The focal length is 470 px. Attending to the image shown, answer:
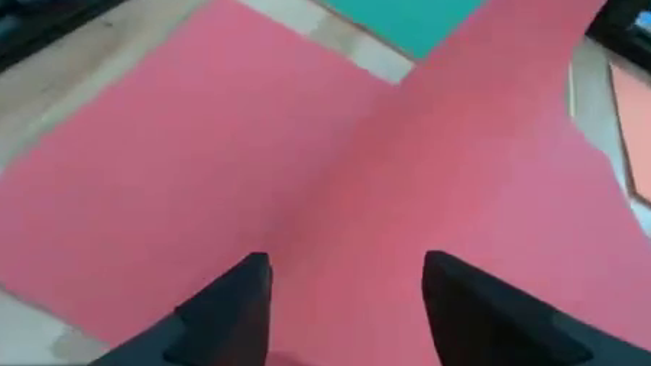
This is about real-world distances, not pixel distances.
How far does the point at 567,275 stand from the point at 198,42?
0.253 m

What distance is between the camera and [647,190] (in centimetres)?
37.6

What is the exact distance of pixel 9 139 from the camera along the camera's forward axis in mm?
188

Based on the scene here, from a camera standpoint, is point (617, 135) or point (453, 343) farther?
point (617, 135)

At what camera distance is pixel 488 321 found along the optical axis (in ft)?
0.250

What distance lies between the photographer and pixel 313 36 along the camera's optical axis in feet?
1.087

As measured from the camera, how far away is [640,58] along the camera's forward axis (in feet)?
1.824

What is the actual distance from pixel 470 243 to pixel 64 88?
8.62 inches

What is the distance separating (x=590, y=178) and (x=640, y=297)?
95 millimetres

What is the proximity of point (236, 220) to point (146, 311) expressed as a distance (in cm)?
5.7

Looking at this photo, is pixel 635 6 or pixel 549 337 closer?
pixel 549 337

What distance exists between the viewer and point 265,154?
241mm

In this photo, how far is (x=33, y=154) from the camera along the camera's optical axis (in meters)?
0.188

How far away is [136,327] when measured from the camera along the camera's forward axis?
16.2cm

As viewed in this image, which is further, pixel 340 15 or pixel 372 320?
pixel 340 15

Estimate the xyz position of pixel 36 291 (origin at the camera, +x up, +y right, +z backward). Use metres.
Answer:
(-0.037, -0.100, -0.156)

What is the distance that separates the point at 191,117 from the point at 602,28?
520 millimetres

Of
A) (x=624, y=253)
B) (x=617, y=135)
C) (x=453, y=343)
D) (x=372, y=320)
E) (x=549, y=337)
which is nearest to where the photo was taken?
(x=549, y=337)

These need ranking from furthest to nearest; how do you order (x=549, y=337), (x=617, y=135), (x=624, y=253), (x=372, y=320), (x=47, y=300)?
(x=617, y=135), (x=624, y=253), (x=372, y=320), (x=47, y=300), (x=549, y=337)

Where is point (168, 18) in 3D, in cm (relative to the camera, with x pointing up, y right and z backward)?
(9.9, -9.4, -28.0)

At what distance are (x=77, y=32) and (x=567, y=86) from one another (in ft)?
1.358

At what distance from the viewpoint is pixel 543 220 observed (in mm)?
292

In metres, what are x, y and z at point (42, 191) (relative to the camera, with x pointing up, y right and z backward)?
(-0.003, -0.111, -0.180)
